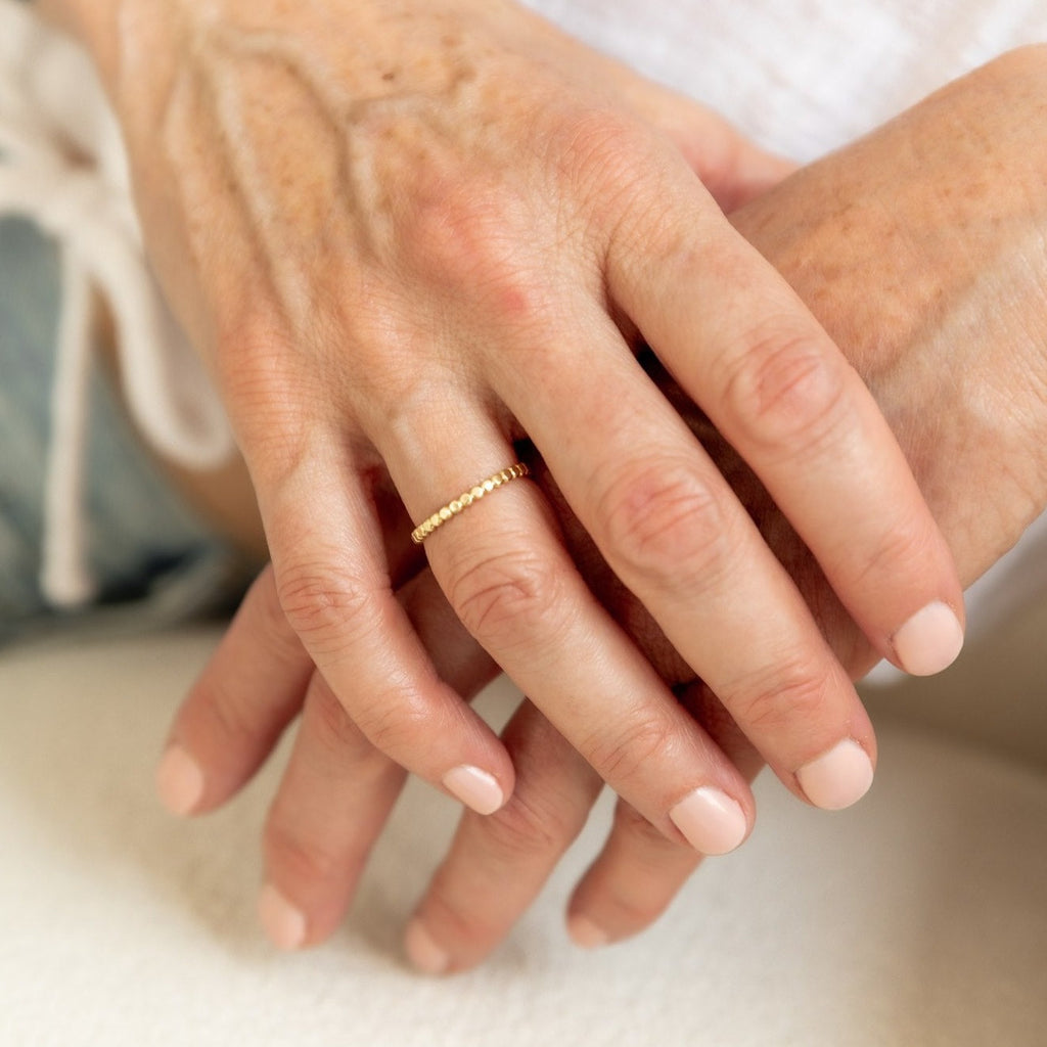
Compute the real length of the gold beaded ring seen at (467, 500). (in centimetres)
1.9 centimeters
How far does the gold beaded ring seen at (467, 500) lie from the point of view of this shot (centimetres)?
24.3 centimeters
